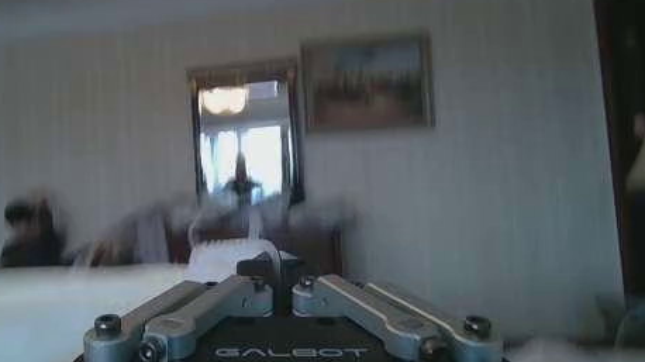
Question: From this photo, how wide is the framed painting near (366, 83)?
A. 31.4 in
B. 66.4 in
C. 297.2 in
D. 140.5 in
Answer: A

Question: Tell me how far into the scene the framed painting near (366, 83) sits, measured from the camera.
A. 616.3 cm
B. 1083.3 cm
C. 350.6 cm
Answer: C

